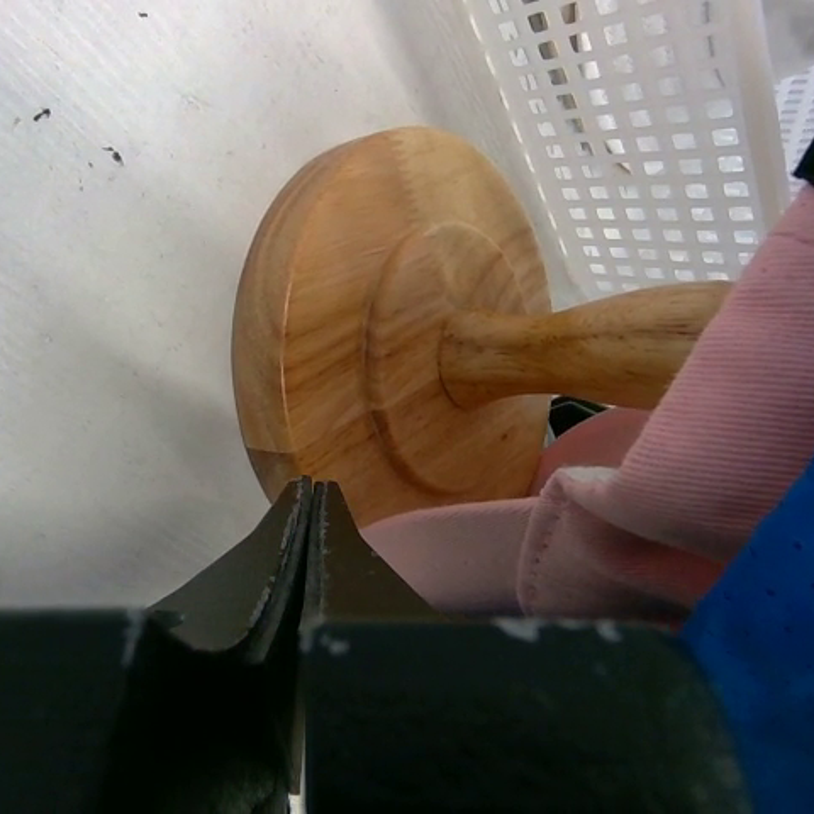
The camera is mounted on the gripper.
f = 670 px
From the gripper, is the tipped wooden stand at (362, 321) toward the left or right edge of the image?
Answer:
right
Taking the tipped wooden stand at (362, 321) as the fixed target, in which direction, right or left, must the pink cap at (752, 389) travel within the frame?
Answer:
left
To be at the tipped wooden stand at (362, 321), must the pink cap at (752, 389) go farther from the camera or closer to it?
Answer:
farther
